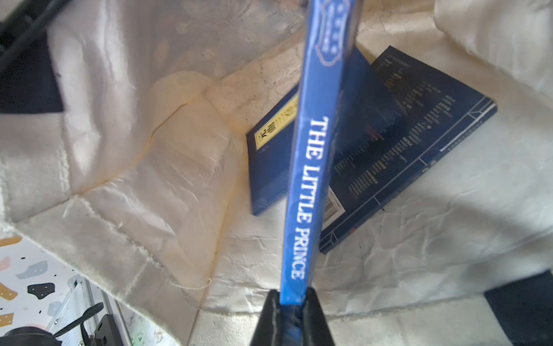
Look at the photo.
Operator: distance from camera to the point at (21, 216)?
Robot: 125mm.
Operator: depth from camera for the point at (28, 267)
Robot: 536mm.
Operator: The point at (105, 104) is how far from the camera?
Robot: 140mm.
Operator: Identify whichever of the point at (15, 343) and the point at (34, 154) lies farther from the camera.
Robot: The point at (15, 343).
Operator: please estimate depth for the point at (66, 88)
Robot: 124mm.
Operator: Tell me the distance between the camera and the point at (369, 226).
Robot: 207mm.
